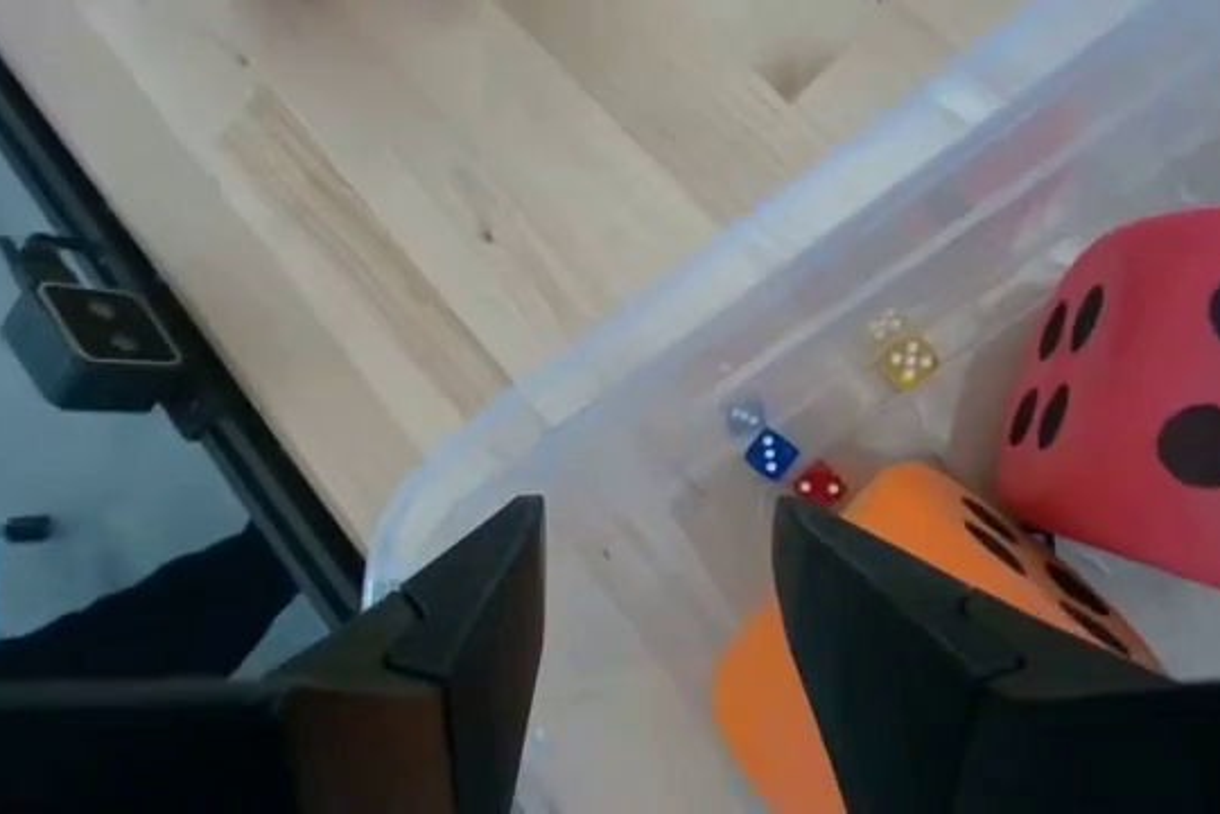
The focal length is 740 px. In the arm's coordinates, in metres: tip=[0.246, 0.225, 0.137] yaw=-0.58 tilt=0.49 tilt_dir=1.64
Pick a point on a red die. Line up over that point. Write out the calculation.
Red die: at (1162, 451)
Going straight down, the gripper lands at: (765, 467)
Offset right in the image ~ 0.088 m
Offset up in the image ~ 0.010 m
Image right, in the arm's axes = (cos(yaw), sin(yaw)) = (cos(-0.58), sin(-0.58)) = (0.836, -0.548)
Image up, in the arm's axes = (-sin(yaw), cos(yaw)) = (0.548, 0.836)
Move = offset right * image right + offset up * image up = 0.088 * (0.836, -0.548) + 0.010 * (0.548, 0.836) = (0.079, -0.040) m
Target = tip + move = (0.246, 0.225) + (0.079, -0.040) = (0.325, 0.185) m
Length of the move = sqrt(0.079**2 + (-0.040)**2) = 0.089 m
Lined up before the move (within 0.02 m)? 0.089 >= 0.02, so no
